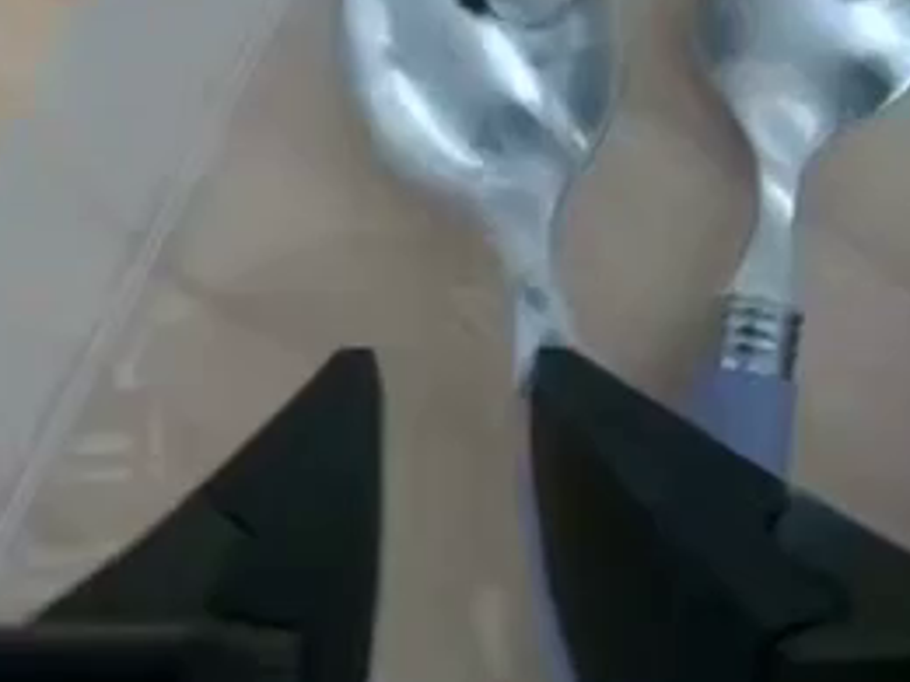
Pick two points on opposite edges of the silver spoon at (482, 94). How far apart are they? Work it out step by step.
Physical size: about 3.3 cm
Endpoints: (355, 94), (614, 94)
Size in pixels = 614 - 355 = 259 px
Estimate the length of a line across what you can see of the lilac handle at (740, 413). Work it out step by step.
Physical size: about 1.3 cm
Endpoints: (692, 398), (792, 429)
Size in pixels = sqrt((792 - 692)^2 + (429 - 398)^2) = 105 px
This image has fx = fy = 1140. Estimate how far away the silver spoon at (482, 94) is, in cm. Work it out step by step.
Distance = focal length * physical size / size in pixels = 1140 * 3.3 / 259 = 14.5 cm
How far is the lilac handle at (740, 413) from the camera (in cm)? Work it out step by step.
Distance = focal length * physical size / size in pixels = 1140 * 1.3 / 105 = 14.1 cm
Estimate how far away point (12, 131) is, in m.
0.156
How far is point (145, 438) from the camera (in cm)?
15.2
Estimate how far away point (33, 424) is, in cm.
15.2
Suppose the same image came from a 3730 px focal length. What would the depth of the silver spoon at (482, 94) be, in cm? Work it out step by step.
Distance = focal length * physical size / size in pixels = 3730 * 3.3 / 259 = 47.5 cm
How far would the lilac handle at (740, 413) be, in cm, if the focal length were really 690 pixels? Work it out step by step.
Distance = focal length * physical size / size in pixels = 690 * 1.3 / 105 = 8.5 cm
